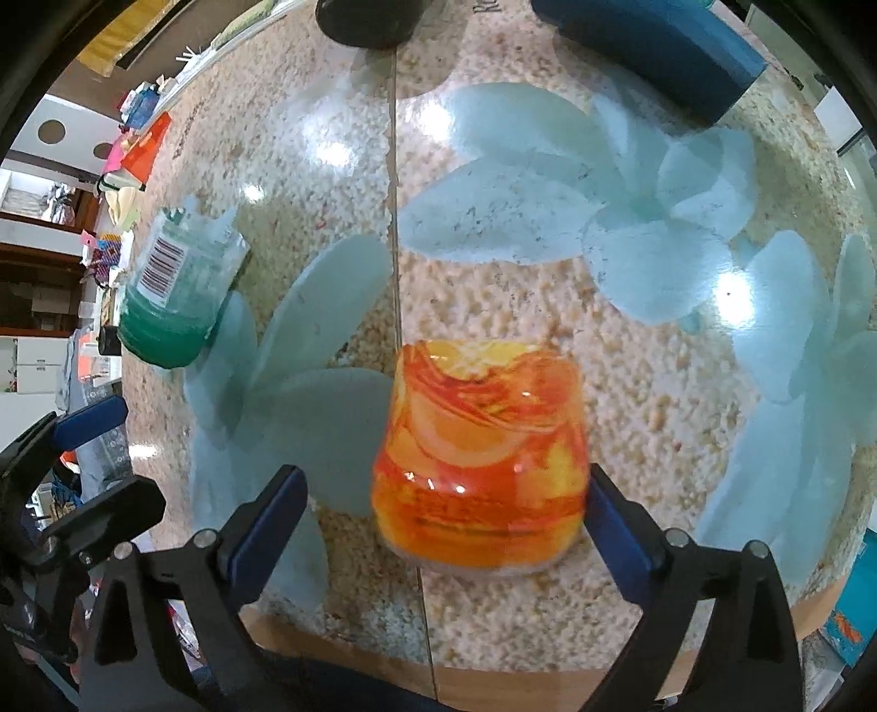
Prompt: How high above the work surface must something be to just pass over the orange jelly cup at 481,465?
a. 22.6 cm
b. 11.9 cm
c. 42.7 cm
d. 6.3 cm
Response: d

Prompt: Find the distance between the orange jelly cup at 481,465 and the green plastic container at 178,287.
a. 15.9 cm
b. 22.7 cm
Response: a

